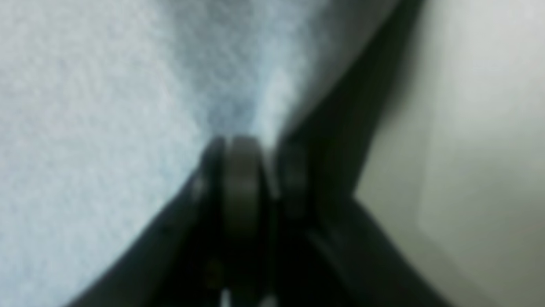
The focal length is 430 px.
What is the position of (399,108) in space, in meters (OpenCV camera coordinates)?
(0.031, -0.011, 0.108)

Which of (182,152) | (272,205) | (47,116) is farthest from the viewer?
(47,116)

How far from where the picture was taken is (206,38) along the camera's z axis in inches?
5.54

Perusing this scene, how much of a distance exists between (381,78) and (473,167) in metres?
0.030

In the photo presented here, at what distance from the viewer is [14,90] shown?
0.201 meters

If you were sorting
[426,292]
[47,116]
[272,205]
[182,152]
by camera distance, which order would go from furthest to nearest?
[47,116] → [182,152] → [272,205] → [426,292]

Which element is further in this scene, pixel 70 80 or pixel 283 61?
pixel 70 80

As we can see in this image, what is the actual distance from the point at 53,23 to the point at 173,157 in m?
0.111

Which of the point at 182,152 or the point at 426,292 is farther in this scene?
the point at 182,152

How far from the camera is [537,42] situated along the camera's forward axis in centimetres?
10.2

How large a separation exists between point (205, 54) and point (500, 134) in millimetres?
87

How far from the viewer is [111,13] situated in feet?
0.571

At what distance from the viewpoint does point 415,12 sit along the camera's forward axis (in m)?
0.112

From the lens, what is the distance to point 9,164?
0.189 m

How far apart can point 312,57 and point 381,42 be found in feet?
0.057

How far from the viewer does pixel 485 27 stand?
108mm

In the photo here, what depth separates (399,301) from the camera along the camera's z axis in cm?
6.5

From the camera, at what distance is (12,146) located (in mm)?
192

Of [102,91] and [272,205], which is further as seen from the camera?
[102,91]

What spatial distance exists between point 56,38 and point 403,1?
0.505 ft

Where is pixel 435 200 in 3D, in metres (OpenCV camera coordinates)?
(0.038, 0.011, 0.102)

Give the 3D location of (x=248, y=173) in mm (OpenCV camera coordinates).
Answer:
(-5, 4, 91)
